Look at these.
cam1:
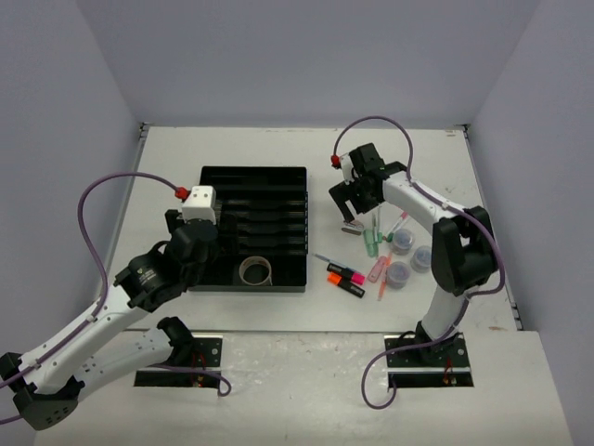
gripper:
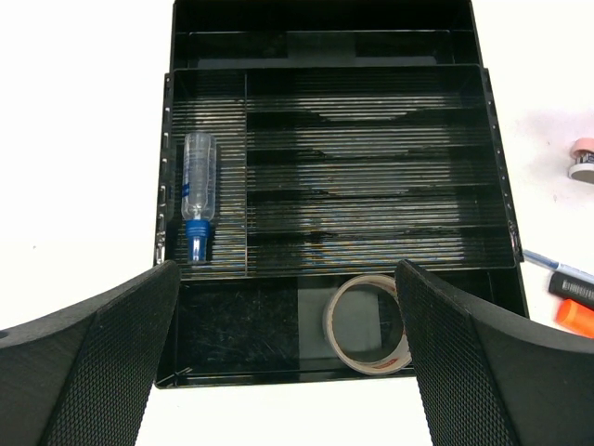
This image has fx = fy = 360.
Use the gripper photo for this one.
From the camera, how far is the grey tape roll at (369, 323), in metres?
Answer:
0.35 m
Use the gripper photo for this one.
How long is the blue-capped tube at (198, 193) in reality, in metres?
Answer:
0.13 m
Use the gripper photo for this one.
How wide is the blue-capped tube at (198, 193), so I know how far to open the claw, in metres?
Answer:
0.03 m
